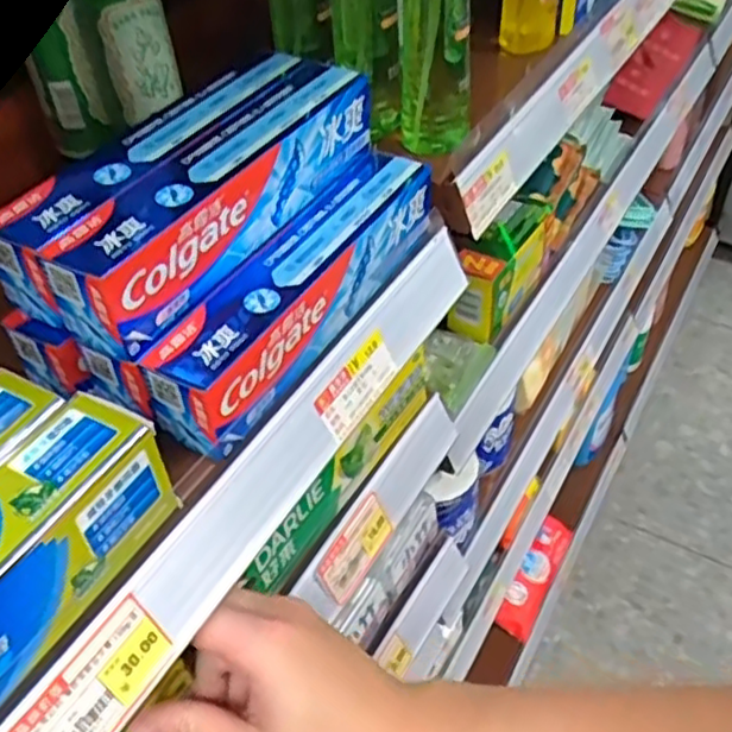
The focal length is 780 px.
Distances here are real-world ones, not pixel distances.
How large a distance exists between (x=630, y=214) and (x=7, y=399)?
1.089m

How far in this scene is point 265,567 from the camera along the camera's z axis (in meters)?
0.458

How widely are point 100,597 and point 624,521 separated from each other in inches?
71.88

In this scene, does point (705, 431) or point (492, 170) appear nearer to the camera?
point (492, 170)

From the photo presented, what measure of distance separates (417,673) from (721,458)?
1.358 metres

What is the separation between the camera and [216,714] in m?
0.362

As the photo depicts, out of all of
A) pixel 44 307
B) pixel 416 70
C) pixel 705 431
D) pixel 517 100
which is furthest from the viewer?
pixel 705 431

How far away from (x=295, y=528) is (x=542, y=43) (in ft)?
1.353

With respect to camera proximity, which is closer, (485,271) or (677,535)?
(485,271)

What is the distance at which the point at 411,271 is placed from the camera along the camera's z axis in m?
0.487

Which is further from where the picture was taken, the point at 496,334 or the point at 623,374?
the point at 623,374

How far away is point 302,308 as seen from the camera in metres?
0.376

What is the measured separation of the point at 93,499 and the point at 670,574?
179.4 centimetres

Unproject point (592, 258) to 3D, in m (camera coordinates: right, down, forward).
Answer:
(0.280, -0.133, 0.969)

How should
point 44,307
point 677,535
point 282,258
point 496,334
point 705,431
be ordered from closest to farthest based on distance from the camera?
point 44,307, point 282,258, point 496,334, point 677,535, point 705,431

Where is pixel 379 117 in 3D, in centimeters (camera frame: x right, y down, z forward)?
(0.9, -17.2, 54.1)

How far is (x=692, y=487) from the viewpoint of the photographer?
2024 millimetres

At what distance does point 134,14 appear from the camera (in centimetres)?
46.5

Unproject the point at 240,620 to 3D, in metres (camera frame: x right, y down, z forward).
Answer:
(-0.057, 0.117, 0.358)

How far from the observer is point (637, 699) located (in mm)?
378

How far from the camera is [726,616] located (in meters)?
1.760

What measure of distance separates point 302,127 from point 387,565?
384mm

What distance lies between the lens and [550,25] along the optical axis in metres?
0.601
